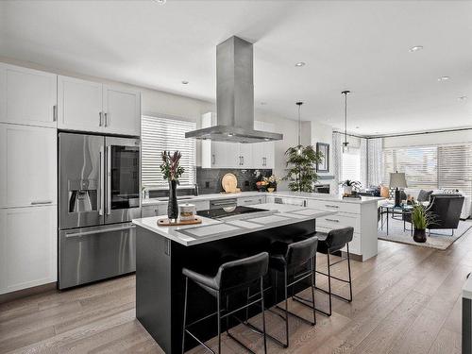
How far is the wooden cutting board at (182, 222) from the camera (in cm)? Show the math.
Edge pixels: (156, 222), (201, 221)
Actual size ≈ 38.9 cm
Apparent size = sqrt((201 - 156)^2 + (222 - 221)^2) = 45 px
Focal length ≈ 270 px
Distance = focal length * actual size / apparent size = 270 * 38.9 / 45 = 233.4 cm
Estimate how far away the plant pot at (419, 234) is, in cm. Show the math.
Edge pixels: (419, 228), (419, 242)
Actual size ≈ 26.5 cm
Apparent size = 242 - 228 = 14 px
Distance = focal length * actual size / apparent size = 270 * 26.5 / 14 = 511.1 cm
